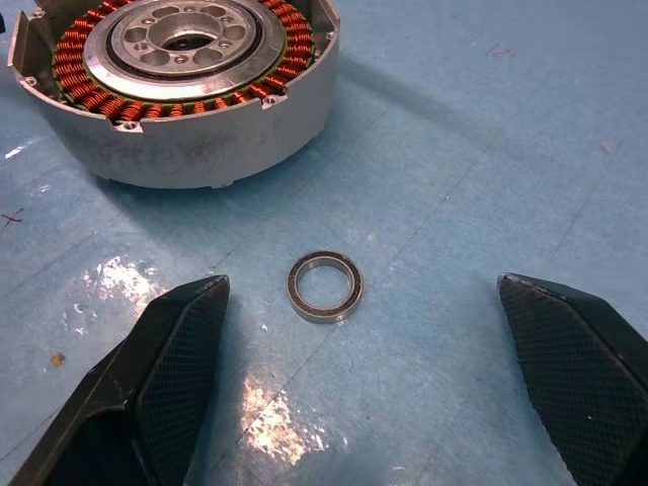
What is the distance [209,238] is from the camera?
0.120m

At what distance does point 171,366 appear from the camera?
0.221ft

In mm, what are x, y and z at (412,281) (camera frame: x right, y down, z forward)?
(26, 11, 113)

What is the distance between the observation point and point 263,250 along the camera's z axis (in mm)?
118

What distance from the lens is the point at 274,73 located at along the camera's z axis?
0.398ft

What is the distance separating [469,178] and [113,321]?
0.385 ft

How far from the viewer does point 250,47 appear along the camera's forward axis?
0.125 meters

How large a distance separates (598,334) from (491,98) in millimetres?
118

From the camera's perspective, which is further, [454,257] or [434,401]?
[454,257]

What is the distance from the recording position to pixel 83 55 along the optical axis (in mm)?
122

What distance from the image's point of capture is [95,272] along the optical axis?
0.373 feet

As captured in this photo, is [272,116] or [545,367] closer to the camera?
[545,367]

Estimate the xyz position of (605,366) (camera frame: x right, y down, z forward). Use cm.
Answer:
(4.6, 2.0, 6.4)

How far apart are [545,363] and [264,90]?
0.327 feet

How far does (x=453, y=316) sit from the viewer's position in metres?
0.108

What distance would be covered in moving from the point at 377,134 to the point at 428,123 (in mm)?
21

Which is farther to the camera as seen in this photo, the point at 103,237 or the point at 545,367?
the point at 103,237

